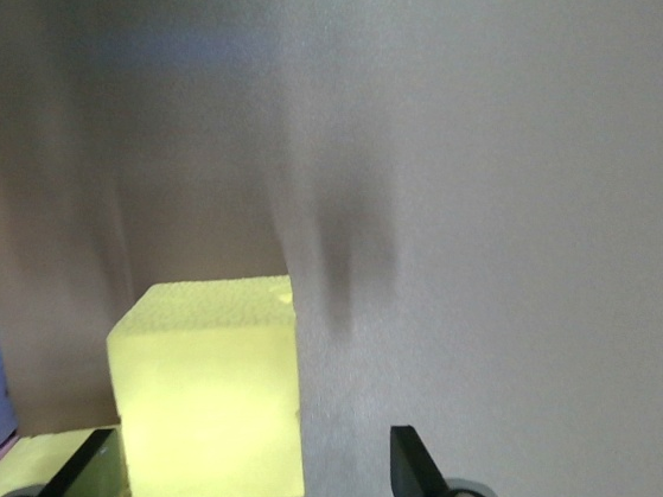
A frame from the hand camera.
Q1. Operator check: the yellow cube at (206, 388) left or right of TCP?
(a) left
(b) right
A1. (a)

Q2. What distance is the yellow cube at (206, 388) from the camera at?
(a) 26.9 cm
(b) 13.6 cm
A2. (b)

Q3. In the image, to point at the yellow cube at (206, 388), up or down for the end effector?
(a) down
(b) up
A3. (b)

